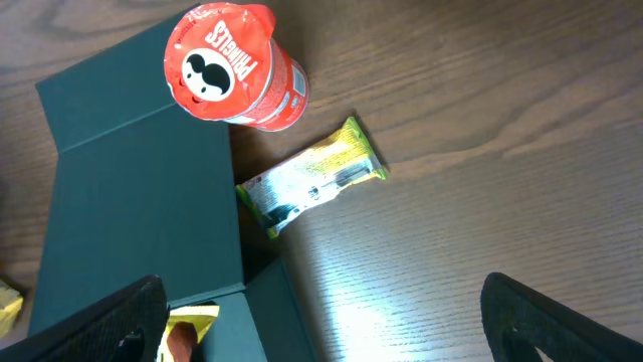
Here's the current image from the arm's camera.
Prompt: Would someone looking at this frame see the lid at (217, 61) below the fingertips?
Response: No.

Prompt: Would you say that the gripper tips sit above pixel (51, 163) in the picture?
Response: No.

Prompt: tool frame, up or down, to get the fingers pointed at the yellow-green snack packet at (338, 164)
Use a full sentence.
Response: In the end effector's frame, pointing straight at the yellow-green snack packet at (338, 164) requires the gripper to move down.

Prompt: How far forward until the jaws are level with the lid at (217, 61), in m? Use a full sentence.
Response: Projected onto the approach axis, the distance from the fingertips to the lid at (217, 61) comes to 0.137 metres.

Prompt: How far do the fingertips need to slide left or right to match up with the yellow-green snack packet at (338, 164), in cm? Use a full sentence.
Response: Relative to the jaws, the side-to-side position of the yellow-green snack packet at (338, 164) is 1.4 centimetres right.

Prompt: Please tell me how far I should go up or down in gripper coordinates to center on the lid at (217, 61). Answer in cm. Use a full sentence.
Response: For the arm to point straight at the lid at (217, 61), its up/down shift in the tool frame is 5.4 centimetres up.

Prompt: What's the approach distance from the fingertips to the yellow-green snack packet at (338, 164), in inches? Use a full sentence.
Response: Only counting the approach direction, the yellow-green snack packet at (338, 164) is forward of the fingertip plane by 6.7 inches.

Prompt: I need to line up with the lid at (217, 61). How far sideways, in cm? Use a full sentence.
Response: For the fingers to line up with the lid at (217, 61), the hand should shift 6.2 centimetres left.

